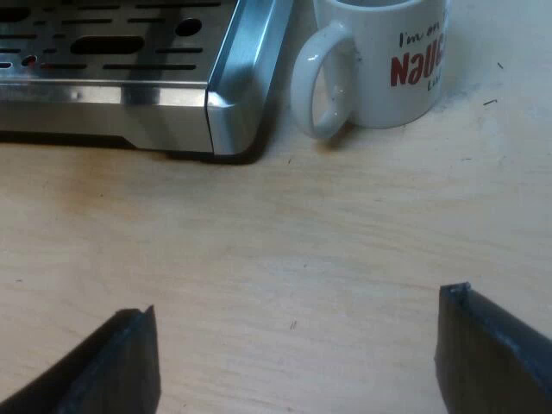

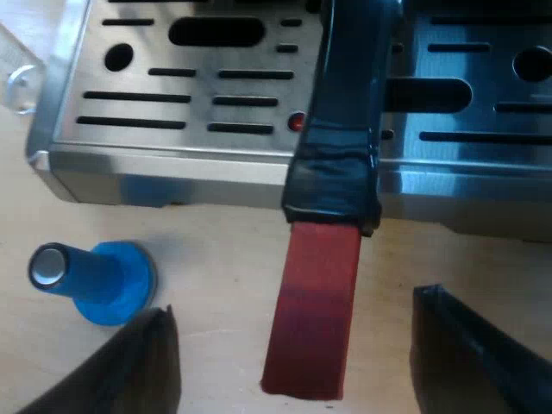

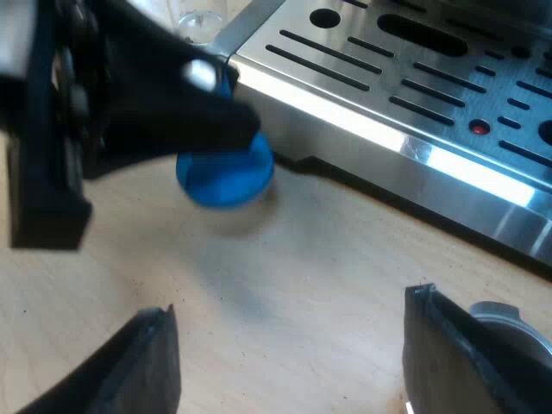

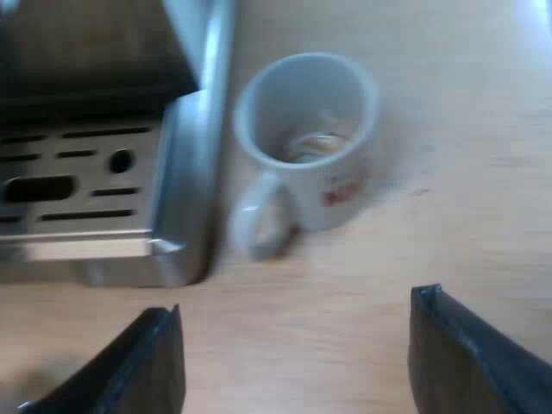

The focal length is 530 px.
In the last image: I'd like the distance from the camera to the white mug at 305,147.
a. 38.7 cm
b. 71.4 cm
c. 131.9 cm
a
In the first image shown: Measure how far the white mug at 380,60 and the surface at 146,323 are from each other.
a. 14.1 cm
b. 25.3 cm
b
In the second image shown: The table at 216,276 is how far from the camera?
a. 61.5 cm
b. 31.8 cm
b
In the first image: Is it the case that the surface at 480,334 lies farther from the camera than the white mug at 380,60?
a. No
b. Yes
a
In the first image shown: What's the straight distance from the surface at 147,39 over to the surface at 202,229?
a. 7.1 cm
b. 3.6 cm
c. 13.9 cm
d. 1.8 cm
c
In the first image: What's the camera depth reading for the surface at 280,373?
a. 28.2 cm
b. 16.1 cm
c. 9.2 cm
a
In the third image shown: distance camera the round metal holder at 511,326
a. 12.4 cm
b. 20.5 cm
b
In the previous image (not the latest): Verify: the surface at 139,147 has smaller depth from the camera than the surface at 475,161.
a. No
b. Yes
b
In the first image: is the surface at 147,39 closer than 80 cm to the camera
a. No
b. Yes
b
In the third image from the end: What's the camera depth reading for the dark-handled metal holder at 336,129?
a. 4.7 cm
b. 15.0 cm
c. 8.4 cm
b
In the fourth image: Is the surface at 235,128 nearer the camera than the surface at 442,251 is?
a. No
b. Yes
a
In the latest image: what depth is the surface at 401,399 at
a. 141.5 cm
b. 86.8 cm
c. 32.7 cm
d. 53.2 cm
c
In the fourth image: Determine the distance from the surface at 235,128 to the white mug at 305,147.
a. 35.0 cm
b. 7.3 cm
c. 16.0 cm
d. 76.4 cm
b
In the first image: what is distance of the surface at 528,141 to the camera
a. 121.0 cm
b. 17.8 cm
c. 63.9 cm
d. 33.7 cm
d
